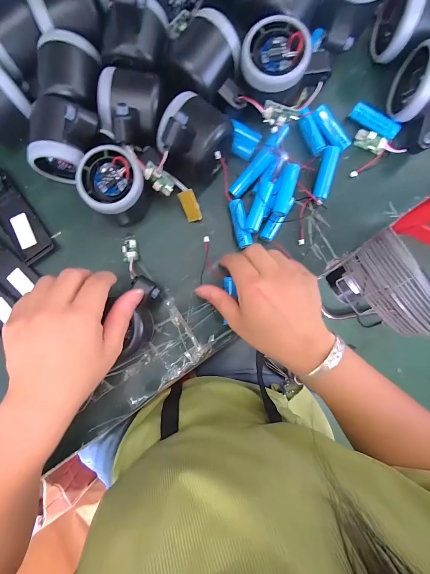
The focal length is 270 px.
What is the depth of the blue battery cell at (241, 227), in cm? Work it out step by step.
Endpoints: (233, 199), (246, 247)
Actual span ≈ 5.2 cm
Span in pixels = √((246 − 233)² + (247 − 199)²) = 50 px
Distance from the camera = focal length × actual span / span in pixels = 270 × 5.2 / 50 = 28.1 cm
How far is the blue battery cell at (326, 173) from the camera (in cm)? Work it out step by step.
Endpoints: (334, 146), (318, 200)
Actual span ≈ 5.8 cm
Span in pixels = √((334 − 318)² + (200 − 146)²) = 56 px
Distance from the camera = focal length × actual span / span in pixels = 270 × 5.8 / 56 = 28.0 cm
